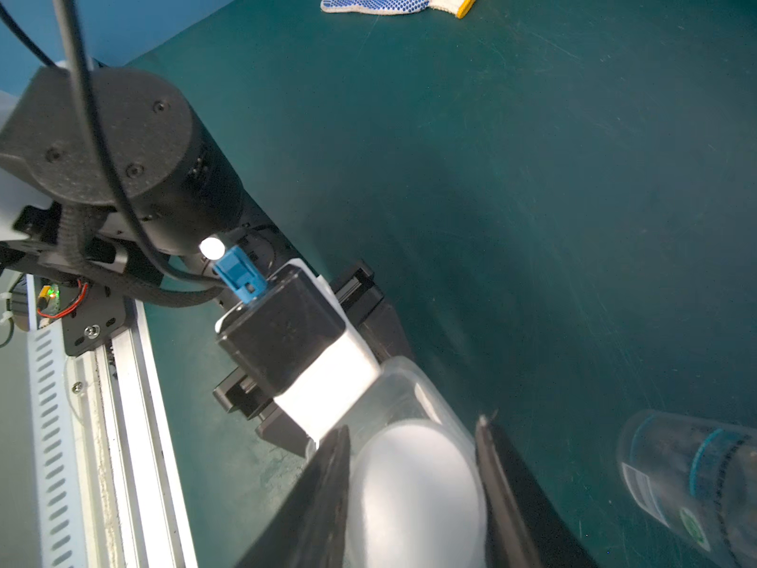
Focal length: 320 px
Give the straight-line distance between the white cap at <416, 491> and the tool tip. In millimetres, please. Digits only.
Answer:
19
